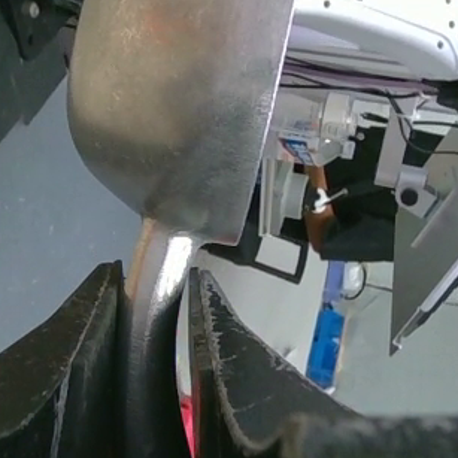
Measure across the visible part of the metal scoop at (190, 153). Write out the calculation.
True size ≈ 3.4 cm
Edges: (72, 130), (257, 166)
Apparent size = √((257 - 72)² + (166 - 130)²) = 188 px
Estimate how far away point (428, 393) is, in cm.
289.8
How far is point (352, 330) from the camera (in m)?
3.11
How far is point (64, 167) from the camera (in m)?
0.52
